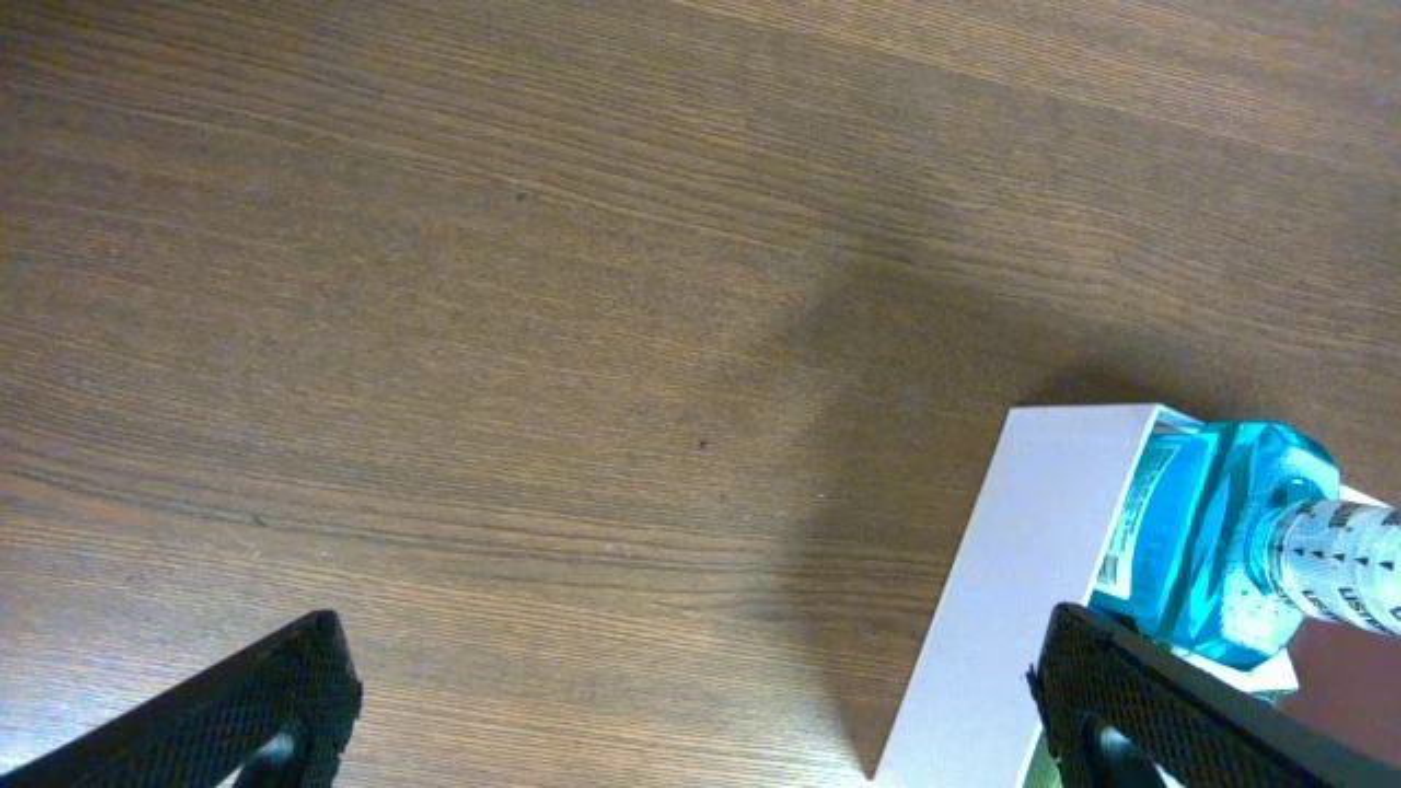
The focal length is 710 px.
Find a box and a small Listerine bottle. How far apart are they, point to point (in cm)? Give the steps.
Box: pixel (966, 732), depth ≈ 28.4 cm
Small Listerine bottle: pixel (1242, 554), depth ≈ 20.7 cm
Offset in the image plane ≈ 10.3 cm
Depth offset = 28.4 - 20.7 = 7.7 cm
Straight-line distance = √(offset in the image plane² + depth offset²) = √(10.3² + 7.7²) = 12.9 cm
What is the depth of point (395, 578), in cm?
30.6
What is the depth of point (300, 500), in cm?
30.3
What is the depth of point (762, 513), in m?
0.327
